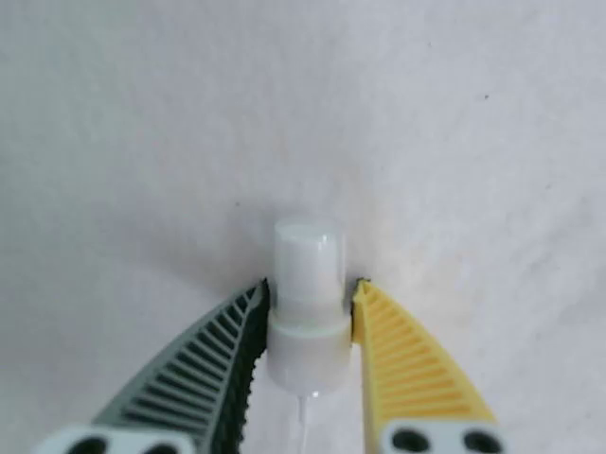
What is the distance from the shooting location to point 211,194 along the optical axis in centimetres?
13.4

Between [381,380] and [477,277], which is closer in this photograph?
[381,380]

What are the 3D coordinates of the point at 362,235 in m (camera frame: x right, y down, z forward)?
(0.018, 0.003, 0.137)

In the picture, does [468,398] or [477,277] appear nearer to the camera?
[468,398]

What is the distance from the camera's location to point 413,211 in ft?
0.443

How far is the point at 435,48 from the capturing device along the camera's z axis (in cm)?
11.9

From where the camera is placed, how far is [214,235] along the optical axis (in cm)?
13.9

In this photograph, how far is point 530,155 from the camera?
128 mm

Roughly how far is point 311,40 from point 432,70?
0.035m

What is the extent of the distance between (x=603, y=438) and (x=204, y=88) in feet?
0.620

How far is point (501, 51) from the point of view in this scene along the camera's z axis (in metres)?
0.120

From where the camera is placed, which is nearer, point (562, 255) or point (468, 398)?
point (468, 398)

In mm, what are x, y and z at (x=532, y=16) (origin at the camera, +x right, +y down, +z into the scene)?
(62, -57, 116)

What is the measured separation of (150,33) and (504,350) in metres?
0.151

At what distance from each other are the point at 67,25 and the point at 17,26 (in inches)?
0.55

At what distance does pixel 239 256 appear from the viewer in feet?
0.464

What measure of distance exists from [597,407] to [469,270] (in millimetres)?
76

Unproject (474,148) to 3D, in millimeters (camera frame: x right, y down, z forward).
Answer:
(51, -24, 128)

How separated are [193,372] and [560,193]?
11.8 centimetres

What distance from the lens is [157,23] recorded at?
0.386 feet

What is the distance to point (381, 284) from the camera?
0.143m
